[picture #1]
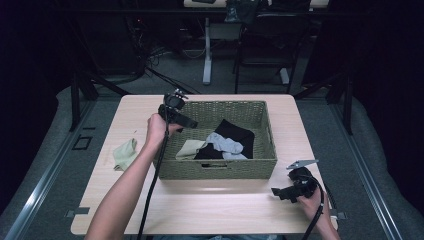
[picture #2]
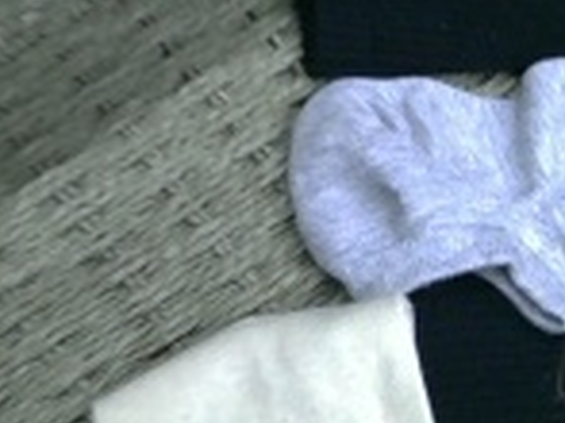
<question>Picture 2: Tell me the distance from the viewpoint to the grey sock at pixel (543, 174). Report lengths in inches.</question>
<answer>Depth: 9.3 in.</answer>
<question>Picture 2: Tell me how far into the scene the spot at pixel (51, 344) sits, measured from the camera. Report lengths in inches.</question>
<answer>The depth is 8.4 in.</answer>
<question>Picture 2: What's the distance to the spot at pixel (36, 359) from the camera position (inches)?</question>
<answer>It's roughly 8.3 in from the lens.</answer>
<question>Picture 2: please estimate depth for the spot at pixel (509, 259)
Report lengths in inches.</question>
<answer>Depth: 8.6 in.</answer>
